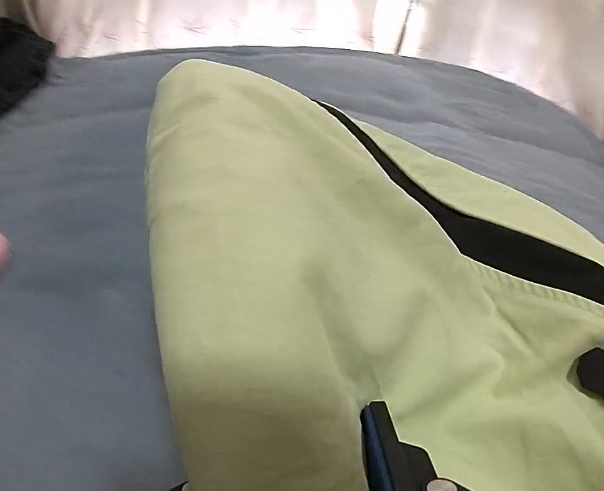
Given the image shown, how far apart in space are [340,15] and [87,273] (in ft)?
3.032

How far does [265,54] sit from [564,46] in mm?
896

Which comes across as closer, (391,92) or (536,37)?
(391,92)

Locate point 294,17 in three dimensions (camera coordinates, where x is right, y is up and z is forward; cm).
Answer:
(-2.3, 61.7, 92.5)

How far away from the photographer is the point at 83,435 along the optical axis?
0.829ft

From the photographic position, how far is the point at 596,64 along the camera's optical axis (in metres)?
0.853

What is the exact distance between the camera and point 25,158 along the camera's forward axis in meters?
0.497

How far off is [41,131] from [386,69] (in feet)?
2.446

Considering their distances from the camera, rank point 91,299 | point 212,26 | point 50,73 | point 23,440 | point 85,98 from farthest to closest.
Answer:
point 212,26 > point 50,73 > point 85,98 > point 91,299 > point 23,440

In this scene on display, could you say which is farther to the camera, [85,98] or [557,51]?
[557,51]

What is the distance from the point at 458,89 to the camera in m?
0.843

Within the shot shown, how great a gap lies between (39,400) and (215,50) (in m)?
0.871

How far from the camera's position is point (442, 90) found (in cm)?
82.0

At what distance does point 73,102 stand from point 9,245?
400mm

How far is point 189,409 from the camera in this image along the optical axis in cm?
6.7

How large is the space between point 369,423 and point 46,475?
290mm

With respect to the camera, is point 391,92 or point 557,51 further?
point 557,51

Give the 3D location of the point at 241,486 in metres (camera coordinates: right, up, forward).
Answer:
(-0.012, -0.044, 0.062)

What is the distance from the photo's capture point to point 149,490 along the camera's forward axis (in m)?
0.231

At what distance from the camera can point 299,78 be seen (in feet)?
2.477

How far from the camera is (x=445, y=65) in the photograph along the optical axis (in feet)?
3.166

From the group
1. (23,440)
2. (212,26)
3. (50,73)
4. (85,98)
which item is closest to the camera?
(23,440)

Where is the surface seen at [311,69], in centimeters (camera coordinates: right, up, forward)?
(1.9, 38.9, 80.2)
